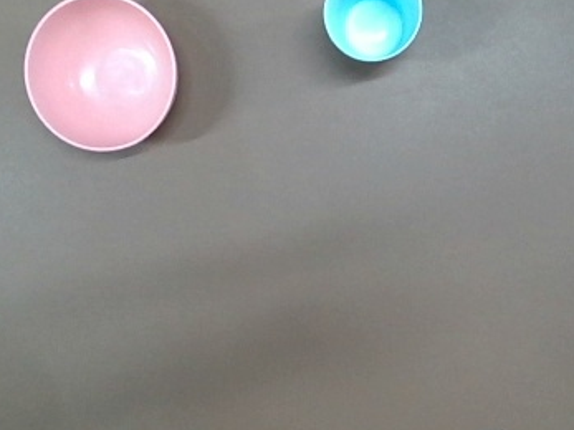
the depth at the point at <191, 313>, in inches? Just the number. 24.6
What distance is the point at <47, 194> from the camera at, in inches? Just the number. 24.8
Find out if the point at <63, 129> is farther than 10 inches from the camera yes
Camera-to-point at <123, 152> range, in inches? Just the number. 24.2
